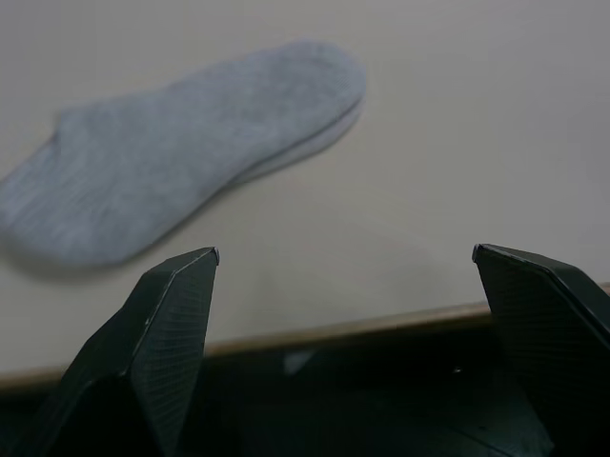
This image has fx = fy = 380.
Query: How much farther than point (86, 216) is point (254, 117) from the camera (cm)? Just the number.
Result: 3.7
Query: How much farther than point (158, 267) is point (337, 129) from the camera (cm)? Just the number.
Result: 11.5
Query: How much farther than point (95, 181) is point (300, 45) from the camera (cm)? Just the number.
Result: 4.8
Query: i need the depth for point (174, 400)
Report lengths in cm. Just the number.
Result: 6.8
